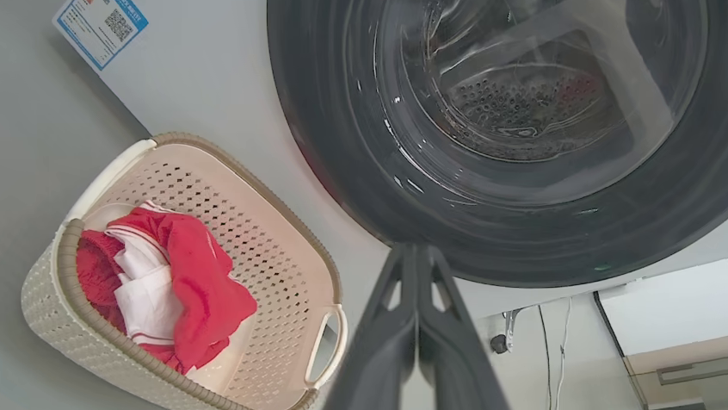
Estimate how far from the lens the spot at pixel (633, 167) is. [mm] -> 377 millimeters.
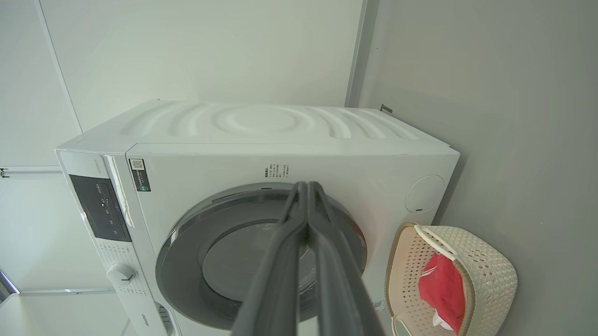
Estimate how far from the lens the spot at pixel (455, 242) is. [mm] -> 443 millimeters.
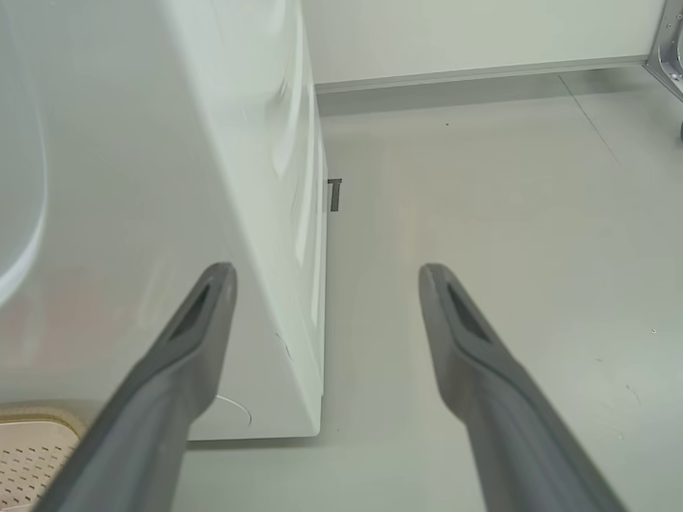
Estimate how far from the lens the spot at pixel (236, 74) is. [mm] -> 256 millimeters.
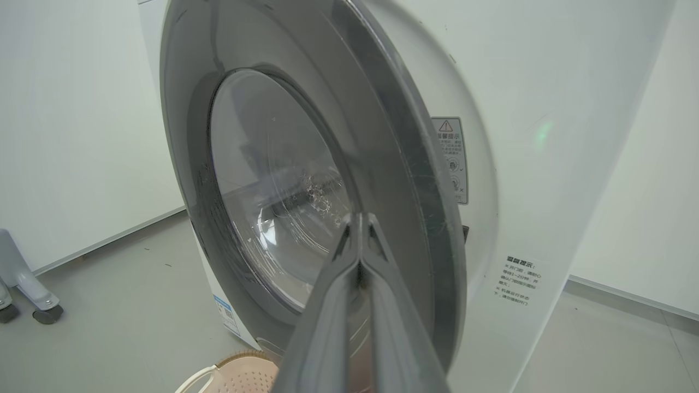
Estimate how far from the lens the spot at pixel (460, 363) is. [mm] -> 297 millimeters.
